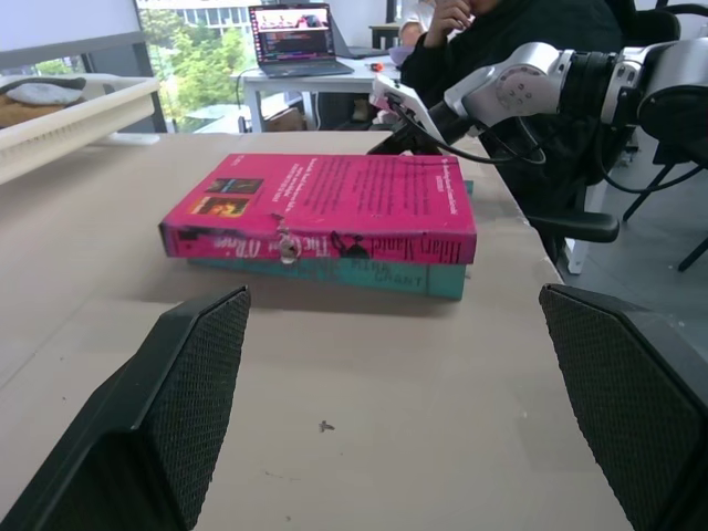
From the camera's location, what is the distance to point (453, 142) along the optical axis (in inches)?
18.74

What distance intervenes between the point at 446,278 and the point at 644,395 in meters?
0.252

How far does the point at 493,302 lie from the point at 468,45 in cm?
77.6

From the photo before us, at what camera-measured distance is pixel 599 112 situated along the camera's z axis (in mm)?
381

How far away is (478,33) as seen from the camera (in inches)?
34.94

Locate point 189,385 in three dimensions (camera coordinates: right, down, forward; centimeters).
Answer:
(-2.6, 1.9, 6.9)

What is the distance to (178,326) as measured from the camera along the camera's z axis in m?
0.073

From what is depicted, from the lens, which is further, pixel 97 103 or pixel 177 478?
pixel 97 103

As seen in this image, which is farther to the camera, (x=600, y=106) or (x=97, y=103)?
(x=97, y=103)

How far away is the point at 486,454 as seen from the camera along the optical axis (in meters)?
0.218

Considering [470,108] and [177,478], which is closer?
[177,478]

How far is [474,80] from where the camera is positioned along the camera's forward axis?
441mm

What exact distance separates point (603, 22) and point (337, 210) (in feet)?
2.574

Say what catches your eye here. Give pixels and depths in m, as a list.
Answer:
- teal-green book (365, 276): 0.333 m

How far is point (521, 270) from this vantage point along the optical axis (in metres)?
0.351

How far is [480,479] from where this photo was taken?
20.7 centimetres

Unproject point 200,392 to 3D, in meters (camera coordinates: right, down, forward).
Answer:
(-0.026, 0.021, 0.072)

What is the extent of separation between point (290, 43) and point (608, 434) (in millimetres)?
1525
